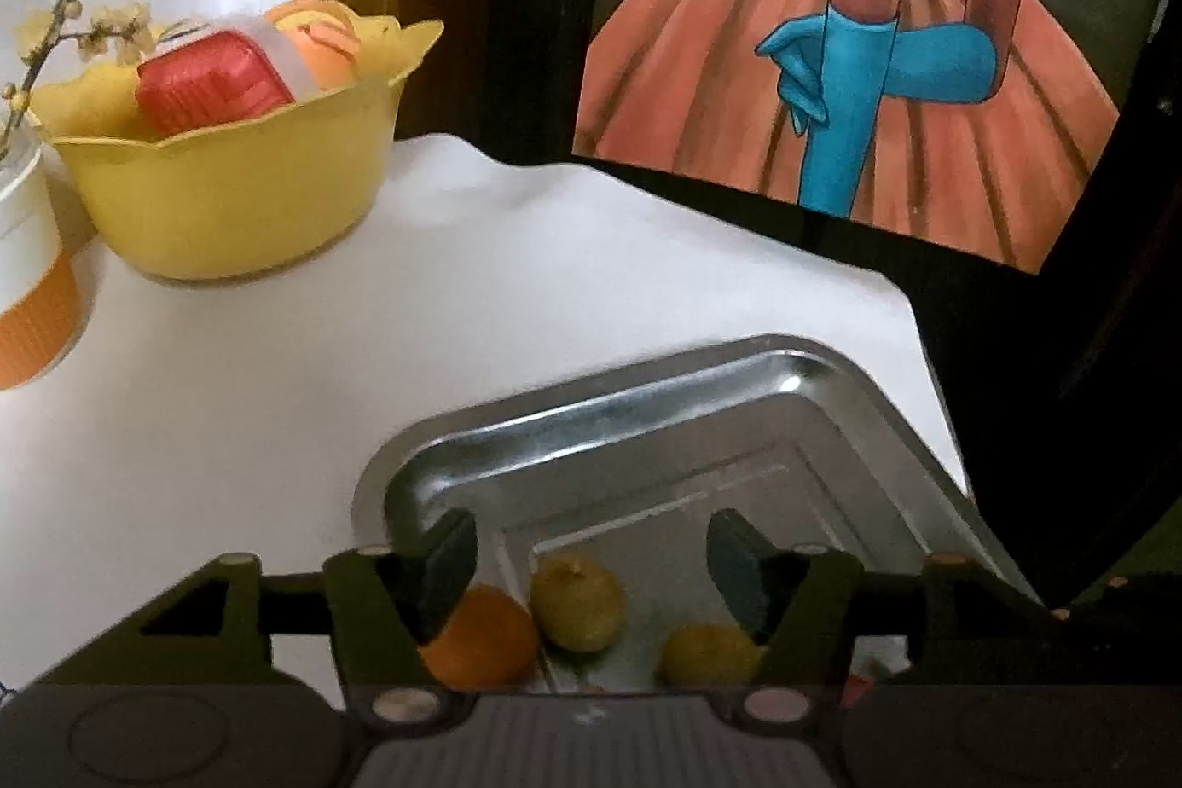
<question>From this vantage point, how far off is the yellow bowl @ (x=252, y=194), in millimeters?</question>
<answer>It's about 221 millimeters away.</answer>
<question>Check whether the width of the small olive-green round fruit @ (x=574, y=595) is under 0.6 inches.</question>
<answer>no</answer>
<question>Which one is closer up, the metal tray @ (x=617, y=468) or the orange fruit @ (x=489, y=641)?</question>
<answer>The orange fruit.</answer>
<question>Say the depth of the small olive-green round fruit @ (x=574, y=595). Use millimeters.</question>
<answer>It's 165 millimeters away.</answer>
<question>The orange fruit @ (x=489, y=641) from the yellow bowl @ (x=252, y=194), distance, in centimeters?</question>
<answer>roughly 19.2 centimeters</answer>
